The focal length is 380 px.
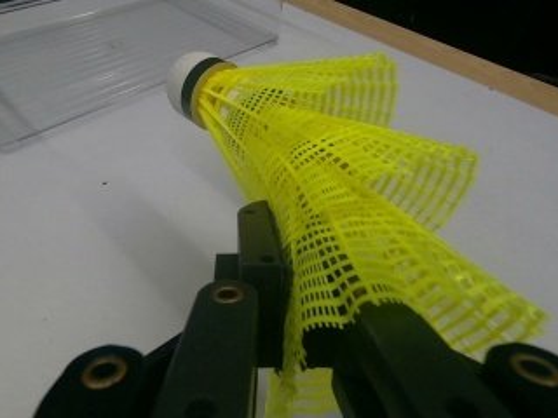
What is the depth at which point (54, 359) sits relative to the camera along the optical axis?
0.143 meters

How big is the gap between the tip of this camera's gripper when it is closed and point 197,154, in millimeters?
138

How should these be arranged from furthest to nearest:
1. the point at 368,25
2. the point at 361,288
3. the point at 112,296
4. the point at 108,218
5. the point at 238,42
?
the point at 368,25
the point at 238,42
the point at 108,218
the point at 112,296
the point at 361,288

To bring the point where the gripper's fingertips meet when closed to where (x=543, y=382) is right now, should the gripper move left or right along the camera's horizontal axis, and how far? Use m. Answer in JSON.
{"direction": "right", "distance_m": 0.039}

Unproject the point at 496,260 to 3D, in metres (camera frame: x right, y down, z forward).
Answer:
(0.111, 0.026, 0.205)

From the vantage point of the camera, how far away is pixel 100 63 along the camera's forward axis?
295mm

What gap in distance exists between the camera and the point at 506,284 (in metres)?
0.196

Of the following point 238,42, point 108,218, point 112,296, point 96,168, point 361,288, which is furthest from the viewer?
point 238,42

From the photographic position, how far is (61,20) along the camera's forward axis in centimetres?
34.1

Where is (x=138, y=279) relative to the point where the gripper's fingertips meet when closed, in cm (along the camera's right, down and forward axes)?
(-6.4, 2.6, 5.9)

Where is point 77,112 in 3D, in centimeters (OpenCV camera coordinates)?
(-14.0, -6.7, 25.0)

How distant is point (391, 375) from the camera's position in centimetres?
5.4

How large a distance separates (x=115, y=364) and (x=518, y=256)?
0.214 m

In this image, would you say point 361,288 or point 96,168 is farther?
point 96,168

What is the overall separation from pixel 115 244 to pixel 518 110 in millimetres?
306

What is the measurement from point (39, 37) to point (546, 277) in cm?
40.8

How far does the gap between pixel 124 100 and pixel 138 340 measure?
18.4 cm

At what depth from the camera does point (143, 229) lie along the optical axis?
0.627ft

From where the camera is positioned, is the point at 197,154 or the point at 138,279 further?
the point at 197,154

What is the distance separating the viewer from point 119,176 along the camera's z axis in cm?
21.4

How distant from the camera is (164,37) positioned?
1.101 ft

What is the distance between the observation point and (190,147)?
0.784 ft

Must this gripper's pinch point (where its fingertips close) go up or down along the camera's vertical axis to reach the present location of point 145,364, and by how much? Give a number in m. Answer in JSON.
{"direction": "down", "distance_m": 0.016}

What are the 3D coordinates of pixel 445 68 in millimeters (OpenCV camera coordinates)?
(158, -134, 377)

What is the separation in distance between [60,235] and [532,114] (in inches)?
13.30

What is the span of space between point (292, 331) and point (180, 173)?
16.6 cm

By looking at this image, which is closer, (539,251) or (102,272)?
(102,272)
